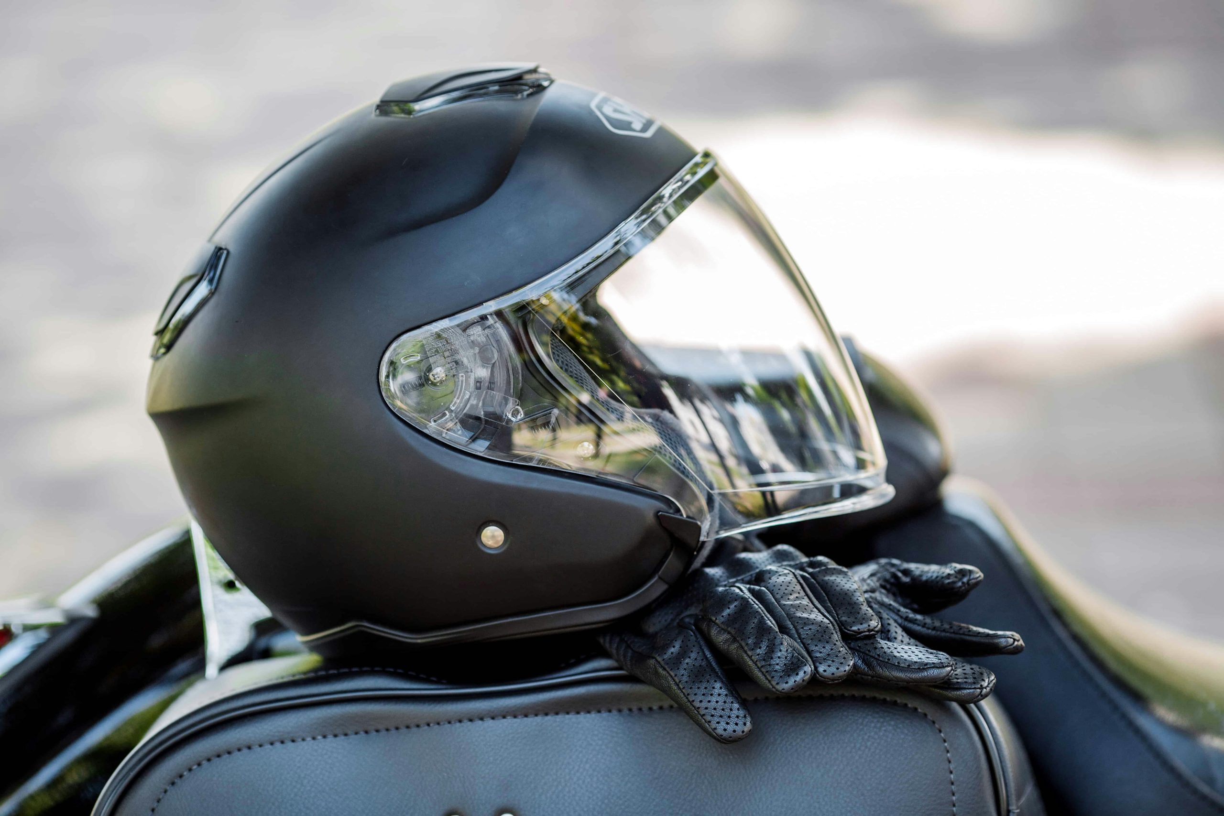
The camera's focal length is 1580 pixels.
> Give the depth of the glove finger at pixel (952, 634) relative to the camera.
About 66.4 centimeters
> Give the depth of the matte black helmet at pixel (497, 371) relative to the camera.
About 69.8 centimeters
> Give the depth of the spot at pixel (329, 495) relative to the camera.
About 69.1 centimeters
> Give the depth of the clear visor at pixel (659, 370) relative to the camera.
About 71.6 centimeters
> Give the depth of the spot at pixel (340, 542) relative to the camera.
About 69.9 centimeters
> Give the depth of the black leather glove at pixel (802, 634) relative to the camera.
About 64.1 centimeters
